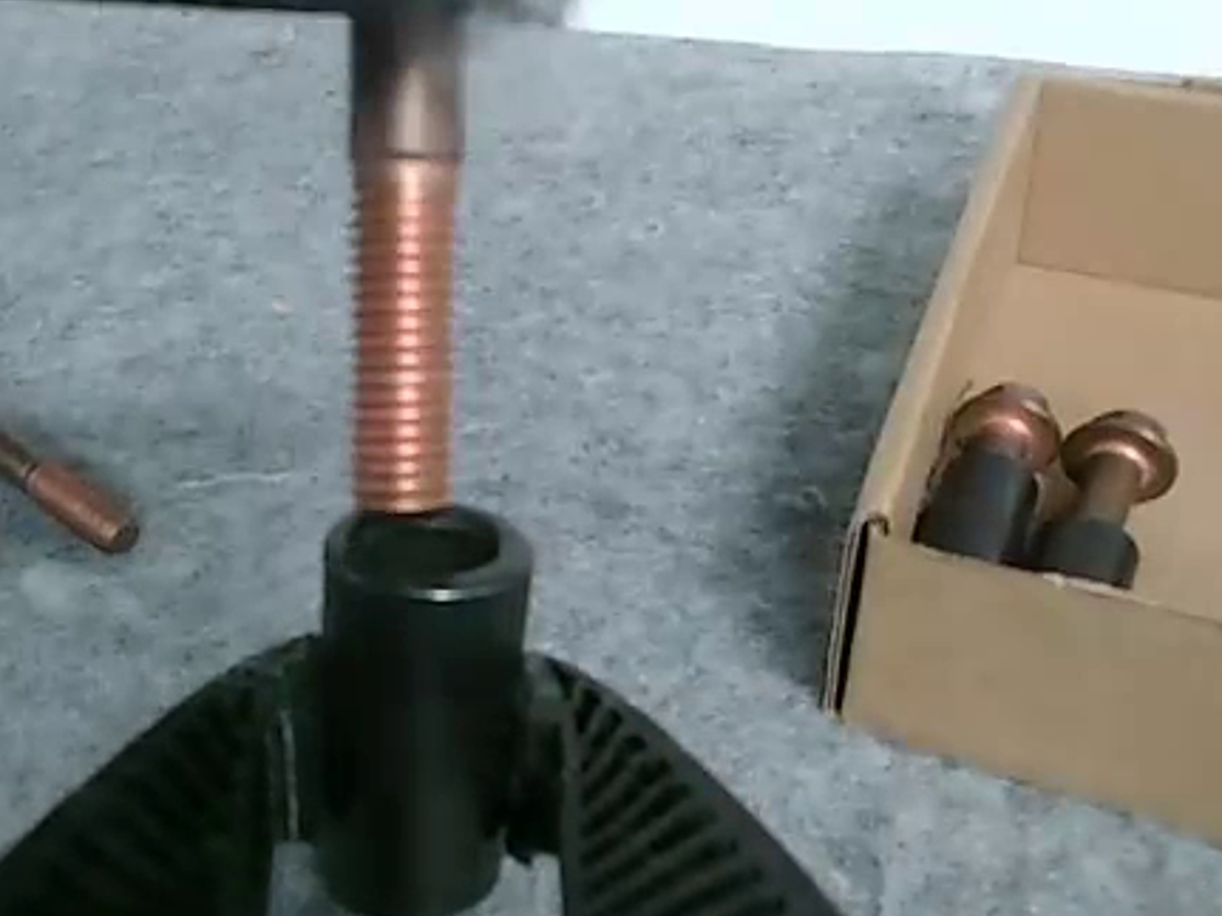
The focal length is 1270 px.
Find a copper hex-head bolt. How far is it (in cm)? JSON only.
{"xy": [401, 287], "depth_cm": 11.2}
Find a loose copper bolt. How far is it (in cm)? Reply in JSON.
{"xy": [15, 460], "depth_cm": 26.8}
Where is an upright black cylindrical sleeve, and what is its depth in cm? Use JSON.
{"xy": [429, 602], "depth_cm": 10.7}
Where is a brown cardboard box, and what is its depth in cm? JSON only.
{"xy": [1078, 659], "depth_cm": 18.5}
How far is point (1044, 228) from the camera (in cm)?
30.8
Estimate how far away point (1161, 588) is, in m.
0.23
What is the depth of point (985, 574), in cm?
18.2
